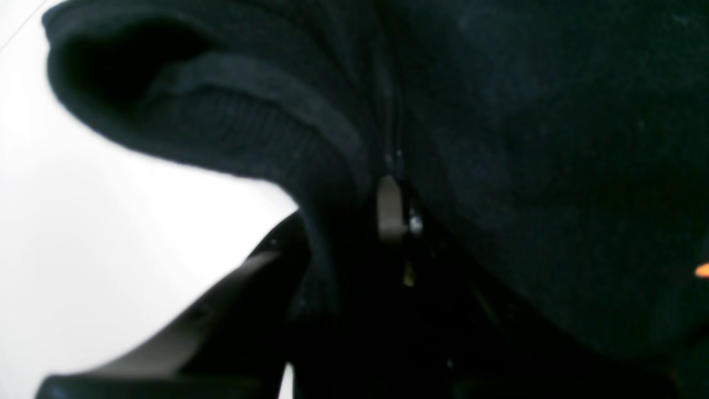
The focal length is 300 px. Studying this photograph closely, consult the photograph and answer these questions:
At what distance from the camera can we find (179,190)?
138 mm

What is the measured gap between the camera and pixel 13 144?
0.486ft
